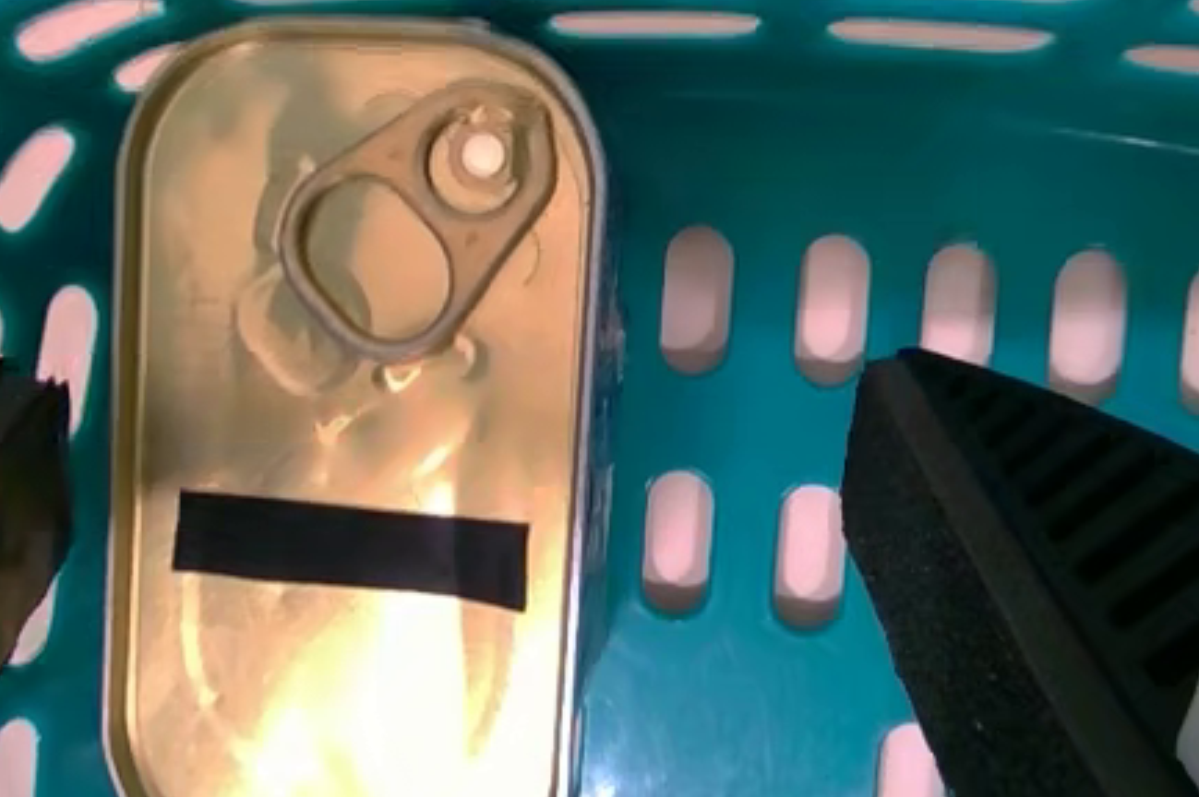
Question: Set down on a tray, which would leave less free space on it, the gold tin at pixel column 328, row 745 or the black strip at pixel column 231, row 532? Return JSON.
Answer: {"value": "the gold tin"}

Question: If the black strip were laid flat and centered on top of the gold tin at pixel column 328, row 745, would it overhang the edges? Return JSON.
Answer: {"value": "no"}

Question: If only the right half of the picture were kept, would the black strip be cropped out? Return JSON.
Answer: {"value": "yes"}

